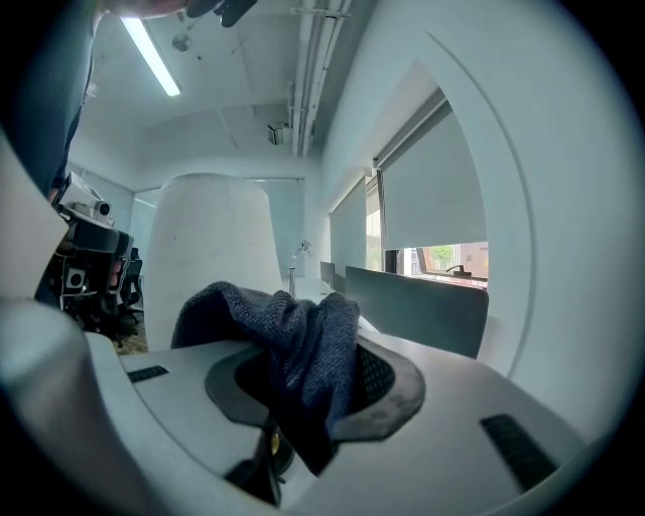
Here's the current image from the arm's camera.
How far is the surface at 293,184 from me, looking through this camera (centimeters)? A rough figure will do.

244 centimetres

How far is the surface at 445,189 from me, looking through this camera (centimeters)? A rough figure will do.

47 centimetres

How far is the surface at 225,145 from me, looking through this camera (centimeters)? A rough figure will do.

212 centimetres

How far is the surface at 382,320 from me, looking through this camera (centimeters)? A rough figure will do.

55 centimetres

How far is the surface at 252,142 from me, looking through this camera (centimeters)? A rough figure will do.

222 centimetres

How far is the surface at 393,236 from me, looking through this camera (centimeters)? A rough figure will do.

88 centimetres

